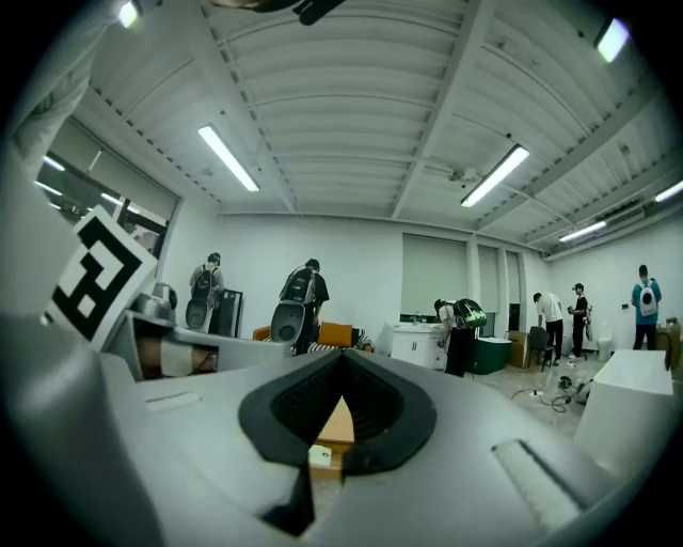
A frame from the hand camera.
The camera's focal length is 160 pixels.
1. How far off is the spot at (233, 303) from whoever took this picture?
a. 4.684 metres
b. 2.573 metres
b. 2.573 metres
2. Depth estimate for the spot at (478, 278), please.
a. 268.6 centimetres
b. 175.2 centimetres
a. 268.6 centimetres
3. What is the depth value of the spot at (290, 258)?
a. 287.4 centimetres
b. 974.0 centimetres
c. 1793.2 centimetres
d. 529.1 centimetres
a. 287.4 centimetres
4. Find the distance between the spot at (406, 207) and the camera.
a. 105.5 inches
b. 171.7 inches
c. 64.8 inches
a. 105.5 inches
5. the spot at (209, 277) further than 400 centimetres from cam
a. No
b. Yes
a. No
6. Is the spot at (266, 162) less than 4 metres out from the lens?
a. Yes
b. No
a. Yes
